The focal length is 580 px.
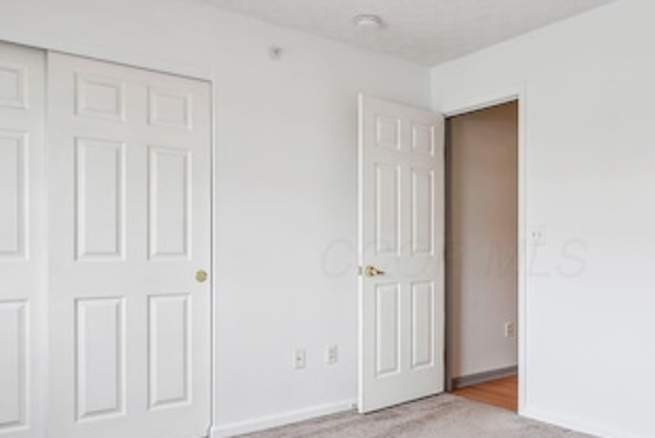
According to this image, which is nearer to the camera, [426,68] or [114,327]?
[114,327]

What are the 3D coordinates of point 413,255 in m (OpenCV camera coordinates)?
(0.65, 0.27, 4.13)

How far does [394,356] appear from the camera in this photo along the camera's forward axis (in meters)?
3.98

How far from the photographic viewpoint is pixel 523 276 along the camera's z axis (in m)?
3.65

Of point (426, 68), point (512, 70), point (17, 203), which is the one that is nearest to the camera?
point (17, 203)

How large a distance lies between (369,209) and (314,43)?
1140 mm

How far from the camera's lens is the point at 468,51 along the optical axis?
4.11m

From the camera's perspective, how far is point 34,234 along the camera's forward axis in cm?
321

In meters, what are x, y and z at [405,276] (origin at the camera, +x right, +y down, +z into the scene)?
(0.58, 0.42, 4.07)

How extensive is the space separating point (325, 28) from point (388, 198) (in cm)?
116

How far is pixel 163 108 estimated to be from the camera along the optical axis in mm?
3508

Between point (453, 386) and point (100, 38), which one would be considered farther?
point (453, 386)

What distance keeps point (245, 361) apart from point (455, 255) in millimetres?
1902

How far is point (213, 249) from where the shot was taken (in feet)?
11.7

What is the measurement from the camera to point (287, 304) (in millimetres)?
3779

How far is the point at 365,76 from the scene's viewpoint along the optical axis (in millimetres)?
4182

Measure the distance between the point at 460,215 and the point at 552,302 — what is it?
4.44 feet

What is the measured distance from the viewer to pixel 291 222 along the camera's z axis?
12.5 ft

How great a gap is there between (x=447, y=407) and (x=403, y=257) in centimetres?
110

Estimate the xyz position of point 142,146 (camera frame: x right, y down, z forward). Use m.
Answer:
(-0.95, -0.38, 3.44)

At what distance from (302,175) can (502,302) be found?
7.20 ft

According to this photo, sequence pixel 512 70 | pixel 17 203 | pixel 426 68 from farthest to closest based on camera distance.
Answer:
pixel 426 68, pixel 512 70, pixel 17 203
